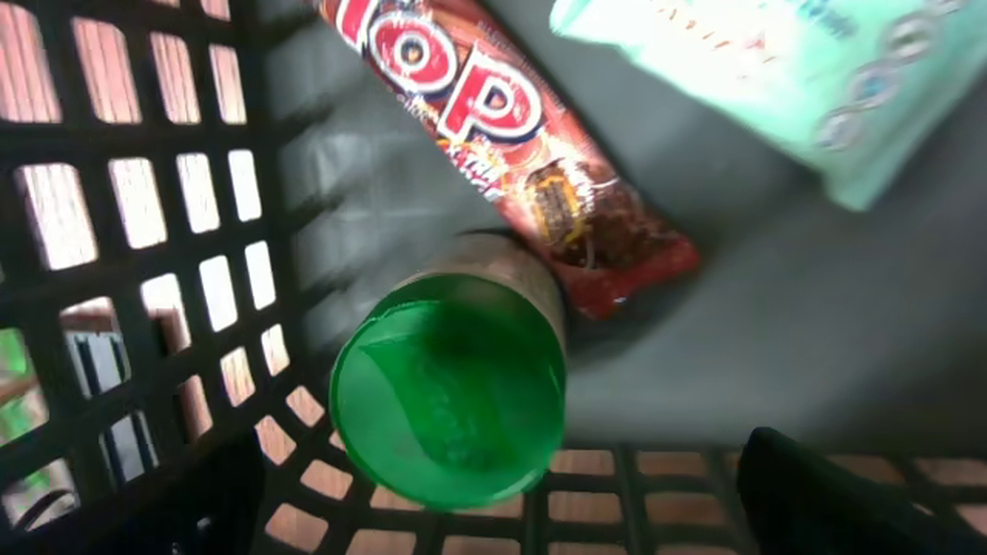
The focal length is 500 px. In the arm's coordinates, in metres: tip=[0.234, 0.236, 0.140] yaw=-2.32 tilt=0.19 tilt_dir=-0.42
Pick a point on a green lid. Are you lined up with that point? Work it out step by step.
Green lid: at (449, 390)
Going straight down, the gripper lands at: (502, 366)
Gap right in the image ≈ -0.014 m
Gap up in the image ≈ -0.008 m
Image right, in the arm's axes = (cos(yaw), sin(yaw)) = (cos(-2.32), sin(-2.32)) = (-0.681, -0.732)
Image up, in the arm's axes = (-sin(yaw), cos(yaw)) = (0.732, -0.681)
Move = gap right × image right + gap up × image up = -0.014 × (-0.681, -0.732) + (-0.008) × (0.732, -0.681) = (0.004, 0.016) m
Goal = tip + move = (0.234, 0.236) + (0.004, 0.016) = (0.238, 0.252) m
Distance to move = √(0.004² + 0.016²) = 0.016 m
Lined up (within 0.02 m)? 0.016 < 0.02, so yes
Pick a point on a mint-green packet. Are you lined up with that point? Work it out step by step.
Mint-green packet: at (771, 70)
Going straight down, the gripper lands at: (502, 366)
Gap right in the image ≈ 0.084 m
Gap up in the image ≈ 0.081 m
Image right, in the arm's axes = (cos(yaw), sin(yaw)) = (cos(-2.32), sin(-2.32)) = (-0.681, -0.732)
Image up, in the arm's axes = (-sin(yaw), cos(yaw)) = (0.732, -0.681)
Move = gap right × image right + gap up × image up = 0.084 × (-0.681, -0.732) + 0.081 × (0.732, -0.681) = (0.002, -0.117) m
Goal = tip + move = (0.234, 0.236) + (0.002, -0.117) = (0.236, 0.119) m
Distance to move = √(0.002² + (-0.117)²) = 0.117 m
Lined up (within 0.02 m)? 0.117 ≥ 0.02, so no
